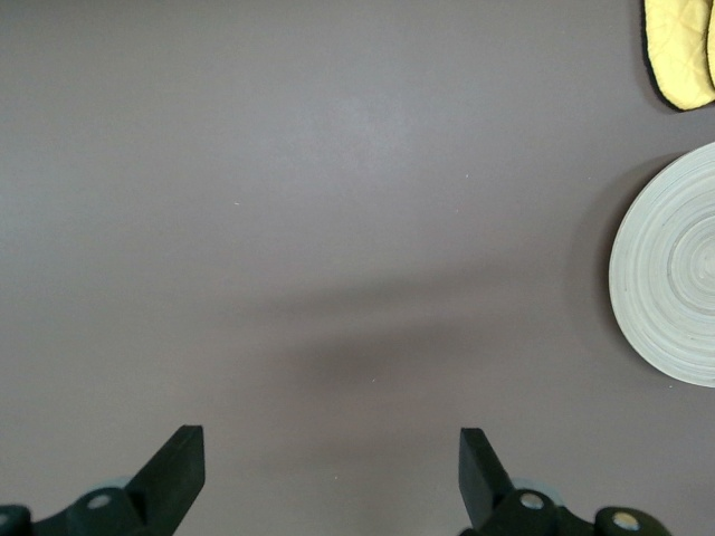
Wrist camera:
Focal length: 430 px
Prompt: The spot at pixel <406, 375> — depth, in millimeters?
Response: 559 millimeters.

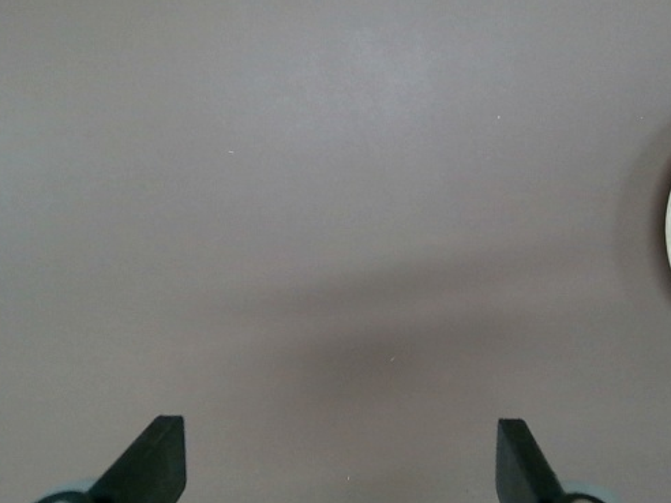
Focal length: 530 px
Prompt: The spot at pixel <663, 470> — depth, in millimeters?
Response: 571 millimeters.

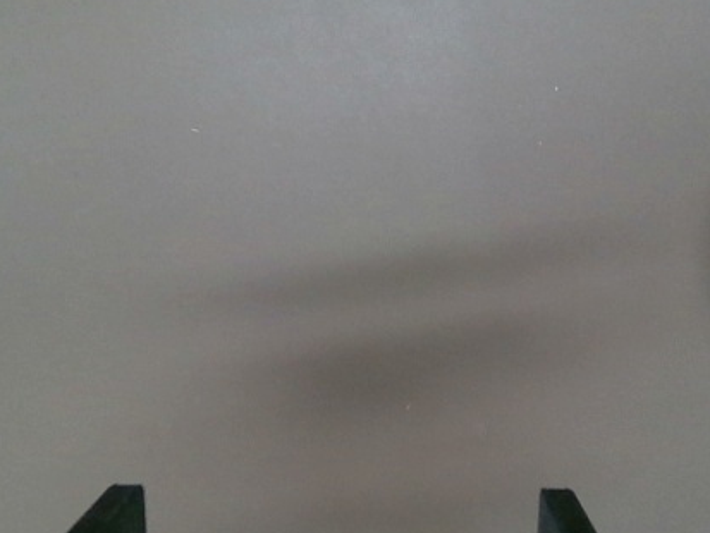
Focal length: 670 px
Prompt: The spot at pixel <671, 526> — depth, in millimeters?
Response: 565 millimeters.

